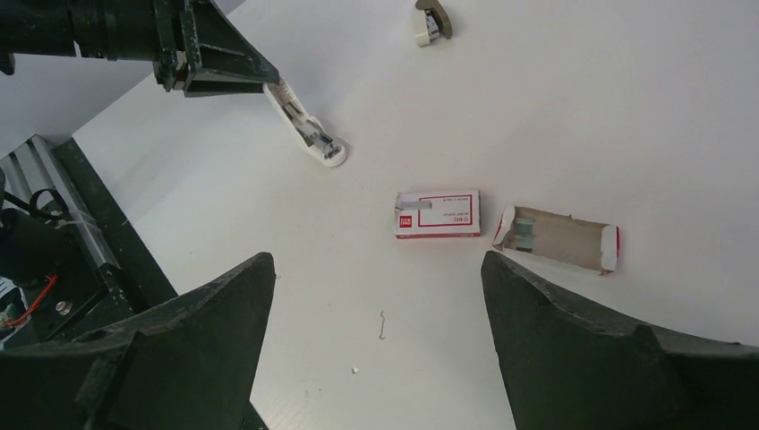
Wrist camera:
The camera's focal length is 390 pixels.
<question>How far off is the pink staple box from whoever took this picture? Report lengths in inches. Number only.</question>
<answer>12.0</answer>
<question>Okay, and how long is the pink staple box? Report lengths in inches. Number only.</question>
<answer>2.6</answer>
